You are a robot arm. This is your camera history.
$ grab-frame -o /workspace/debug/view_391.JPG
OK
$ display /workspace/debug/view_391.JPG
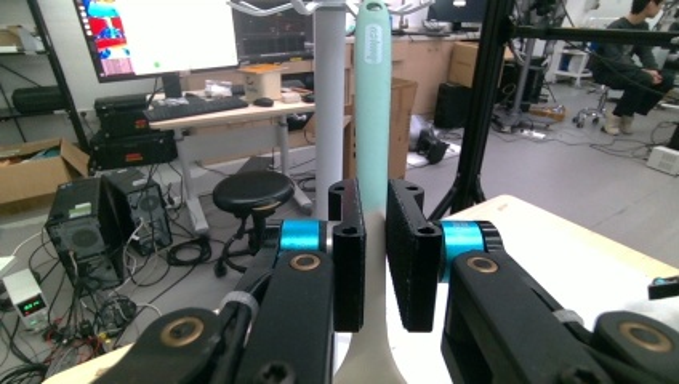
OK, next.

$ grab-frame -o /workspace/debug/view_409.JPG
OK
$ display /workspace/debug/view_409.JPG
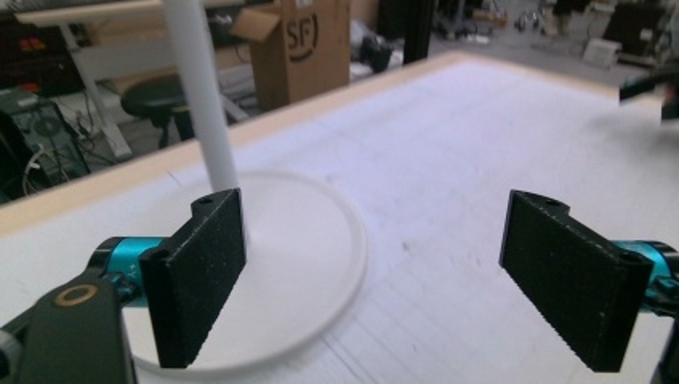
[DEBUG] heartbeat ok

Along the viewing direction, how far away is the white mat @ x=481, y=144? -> Approx. 0.43 metres
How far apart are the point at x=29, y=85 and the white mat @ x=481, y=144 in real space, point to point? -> Approx. 2.69 metres
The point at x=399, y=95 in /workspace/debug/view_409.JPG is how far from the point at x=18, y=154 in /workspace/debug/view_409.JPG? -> Approx. 1.45 metres
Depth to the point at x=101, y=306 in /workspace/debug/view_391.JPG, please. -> Approx. 1.30 metres
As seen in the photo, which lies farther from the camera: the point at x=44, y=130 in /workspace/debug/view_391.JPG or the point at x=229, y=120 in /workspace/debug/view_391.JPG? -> The point at x=44, y=130 in /workspace/debug/view_391.JPG
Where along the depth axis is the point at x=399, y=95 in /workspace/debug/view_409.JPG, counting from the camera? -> Approx. 0.55 metres
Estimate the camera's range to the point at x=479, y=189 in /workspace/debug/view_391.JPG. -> Approx. 1.69 metres
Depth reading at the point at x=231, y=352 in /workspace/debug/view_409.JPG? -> Approx. 0.21 metres
